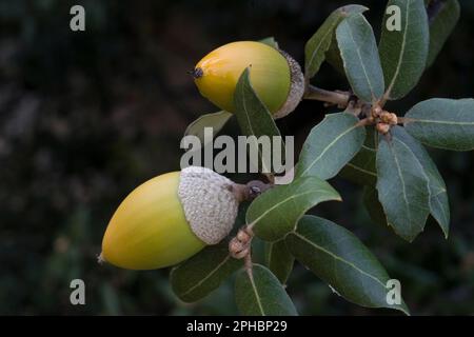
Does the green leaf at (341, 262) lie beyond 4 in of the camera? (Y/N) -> Y
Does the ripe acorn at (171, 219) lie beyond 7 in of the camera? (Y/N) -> Y
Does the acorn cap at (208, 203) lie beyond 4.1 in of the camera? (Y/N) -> Y
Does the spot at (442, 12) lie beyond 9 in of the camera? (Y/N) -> Y
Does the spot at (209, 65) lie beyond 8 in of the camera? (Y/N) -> Y
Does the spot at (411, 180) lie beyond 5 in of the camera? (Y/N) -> Y
